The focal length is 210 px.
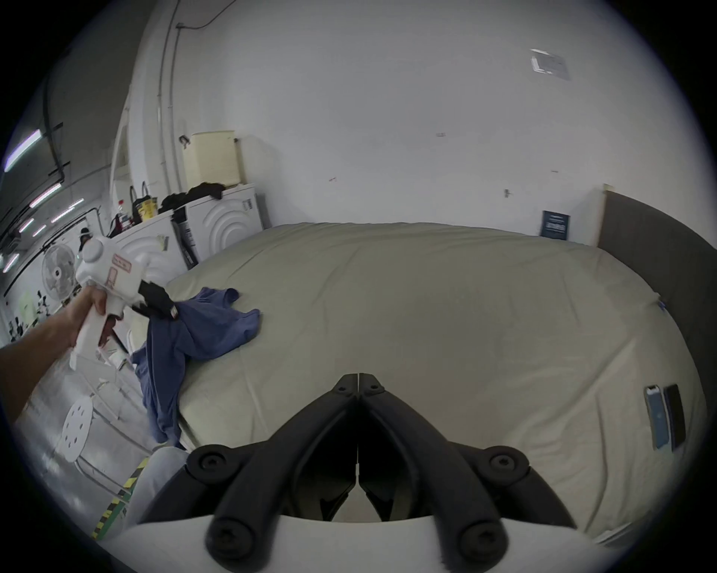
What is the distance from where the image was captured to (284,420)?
0.247m

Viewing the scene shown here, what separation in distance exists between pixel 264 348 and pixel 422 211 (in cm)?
103.1

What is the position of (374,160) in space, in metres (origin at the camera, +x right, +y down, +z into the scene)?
(0.086, -0.701, 1.040)

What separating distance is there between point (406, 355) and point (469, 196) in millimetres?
968

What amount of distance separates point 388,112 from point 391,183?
1.342 feet

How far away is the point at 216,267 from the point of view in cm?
81.6

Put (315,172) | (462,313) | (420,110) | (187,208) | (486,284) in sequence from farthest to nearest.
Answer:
(315,172) > (187,208) > (420,110) > (486,284) > (462,313)

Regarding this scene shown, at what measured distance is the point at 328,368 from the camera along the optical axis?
325 millimetres

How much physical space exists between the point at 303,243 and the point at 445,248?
0.591m

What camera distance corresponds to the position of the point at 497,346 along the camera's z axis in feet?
1.015

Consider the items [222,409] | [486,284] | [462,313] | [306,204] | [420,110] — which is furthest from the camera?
[306,204]

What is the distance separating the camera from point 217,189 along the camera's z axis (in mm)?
1047

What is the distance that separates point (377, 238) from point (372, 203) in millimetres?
434

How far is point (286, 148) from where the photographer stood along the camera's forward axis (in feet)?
3.922

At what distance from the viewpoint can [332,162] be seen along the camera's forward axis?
114.1 centimetres

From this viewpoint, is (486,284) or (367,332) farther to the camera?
(486,284)

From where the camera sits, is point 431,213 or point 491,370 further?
point 431,213

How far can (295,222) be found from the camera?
1.477m

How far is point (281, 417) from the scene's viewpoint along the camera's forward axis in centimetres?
25.1

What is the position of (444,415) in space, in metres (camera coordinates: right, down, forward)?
(0.112, 0.169, 0.231)

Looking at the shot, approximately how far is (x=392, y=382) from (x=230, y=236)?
135.6 cm

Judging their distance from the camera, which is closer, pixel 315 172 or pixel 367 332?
pixel 367 332

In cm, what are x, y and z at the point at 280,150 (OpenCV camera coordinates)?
(-54.8, -94.9, 122.0)
